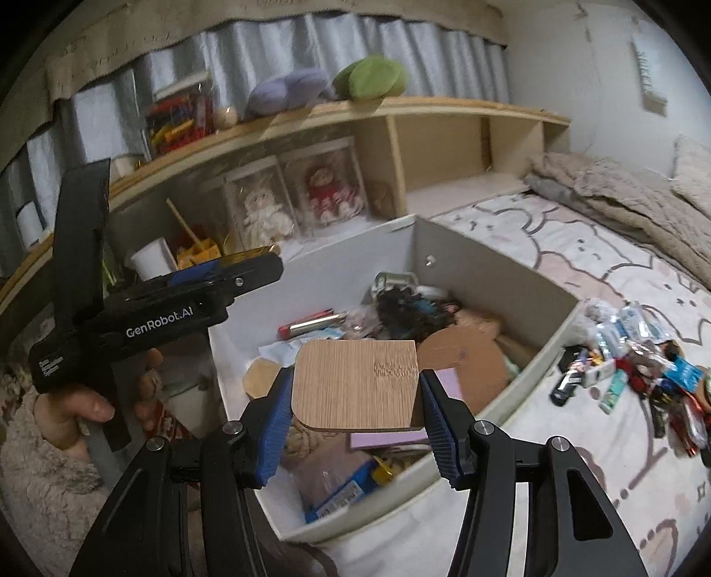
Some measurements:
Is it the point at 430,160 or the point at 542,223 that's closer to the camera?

the point at 542,223

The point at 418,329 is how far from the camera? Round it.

approx. 0.29m

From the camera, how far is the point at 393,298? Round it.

approx. 0.30m

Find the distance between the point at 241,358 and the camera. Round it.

approx. 0.33m

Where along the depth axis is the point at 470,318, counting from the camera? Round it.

approx. 0.32m

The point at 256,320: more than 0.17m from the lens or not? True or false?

true

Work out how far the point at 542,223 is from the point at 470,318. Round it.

approx. 0.48m

